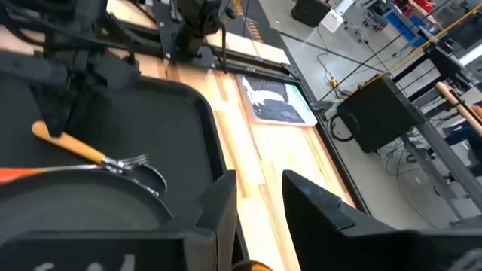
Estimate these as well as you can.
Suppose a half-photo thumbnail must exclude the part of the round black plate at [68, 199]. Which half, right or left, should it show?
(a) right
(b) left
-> (a)
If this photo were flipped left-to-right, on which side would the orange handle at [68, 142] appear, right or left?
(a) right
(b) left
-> (a)
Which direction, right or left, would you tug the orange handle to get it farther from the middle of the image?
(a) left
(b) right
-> (a)
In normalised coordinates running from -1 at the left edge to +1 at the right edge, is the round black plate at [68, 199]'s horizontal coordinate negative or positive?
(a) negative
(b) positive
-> (a)
